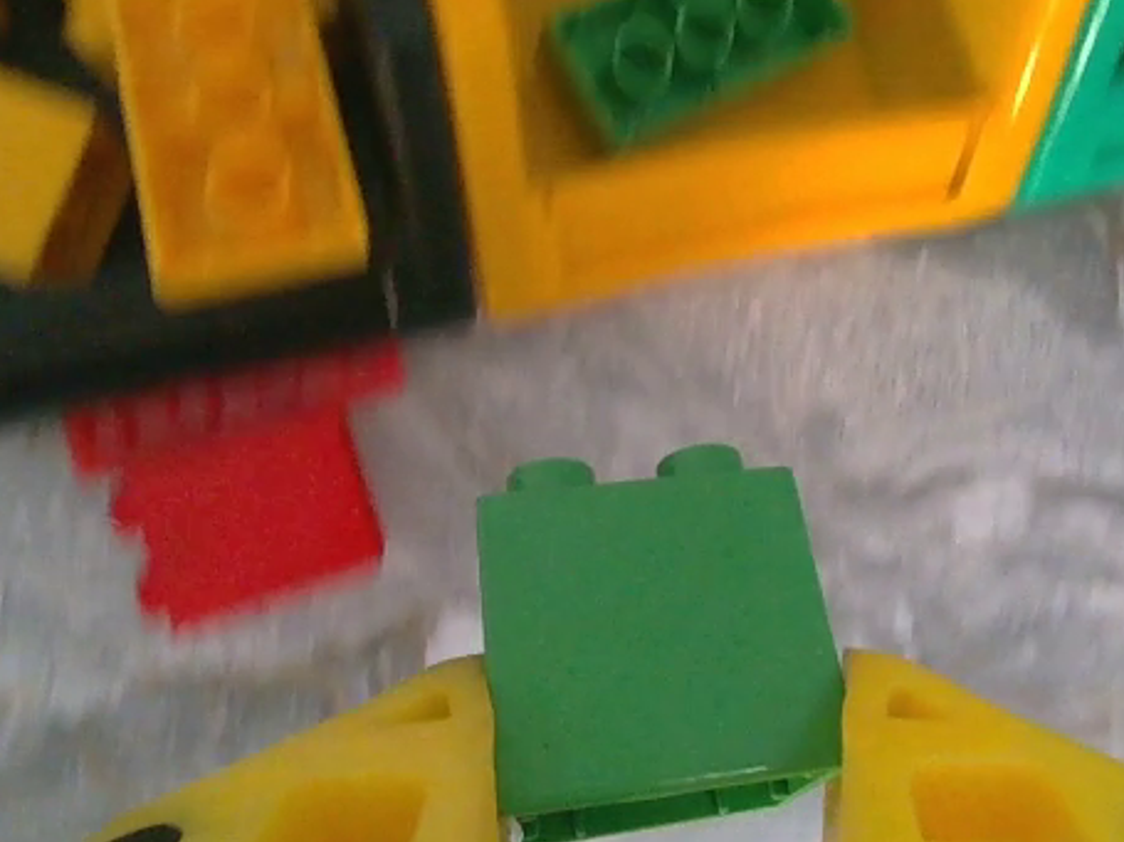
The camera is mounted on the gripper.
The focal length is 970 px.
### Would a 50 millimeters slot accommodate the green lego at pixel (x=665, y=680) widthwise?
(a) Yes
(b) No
(a)

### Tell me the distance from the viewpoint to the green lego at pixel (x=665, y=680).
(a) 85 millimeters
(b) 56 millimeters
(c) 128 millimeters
(a)

